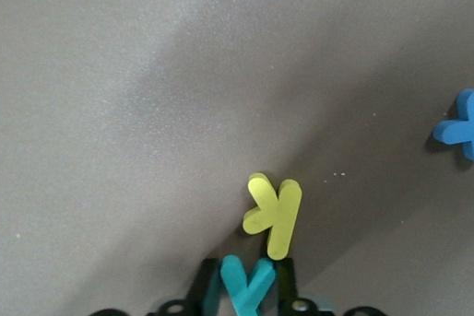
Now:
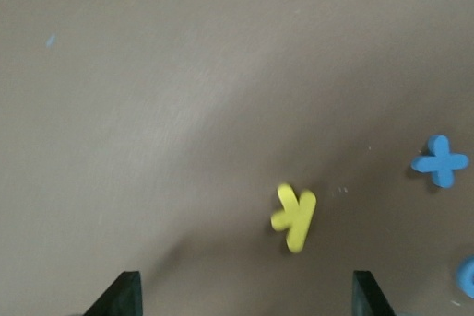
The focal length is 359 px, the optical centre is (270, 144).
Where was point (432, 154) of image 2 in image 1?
[464, 117]
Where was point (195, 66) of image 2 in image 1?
[113, 15]
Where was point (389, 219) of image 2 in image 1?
[404, 209]
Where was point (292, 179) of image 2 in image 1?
[267, 164]
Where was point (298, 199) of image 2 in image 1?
[277, 192]
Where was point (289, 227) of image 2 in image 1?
[267, 228]
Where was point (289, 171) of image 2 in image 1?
[261, 154]
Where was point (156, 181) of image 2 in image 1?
[83, 179]
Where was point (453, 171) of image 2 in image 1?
out of view
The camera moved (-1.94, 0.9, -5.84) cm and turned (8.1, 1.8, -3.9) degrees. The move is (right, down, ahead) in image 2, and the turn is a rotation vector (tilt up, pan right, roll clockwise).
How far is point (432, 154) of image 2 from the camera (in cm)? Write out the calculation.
Match in image 1: (464, 117)
Lens distortion: small
With the camera's turn undone = (464, 117) rotated by (-8.1, -1.8, 3.9) degrees = (450, 181)
Parallax in y = 181 - 154 = 27 px
Pixels from centre = 181 - 144 = 37 px
Depth = (focal length · move down - pixels from centre · move ahead) / parallax = (359 · 0.9 - 37 · (-5.84)) / 27 = (323.1 - (-216.08)) / 27 = 539.18 / 27 = 20.0 cm
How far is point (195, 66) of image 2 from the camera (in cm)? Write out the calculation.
Match in image 1: (113, 15)
Lens distortion: small
With the camera's turn undone = (113, 15) rotated by (-8.1, -1.8, 3.9) degrees = (113, 58)
Parallax in x = 113 - 195 = -82 px
Pixels from centre = 113 - 270 = -157 px
Depth = (focal length · move right - pixels from centre · move ahead) / parallax = (359 · (-1.94) - (-157) · (-5.84)) / (-82) = (-696.46 - 916.88) / (-82) = -1613.34 / (-82) = 19.7 cm
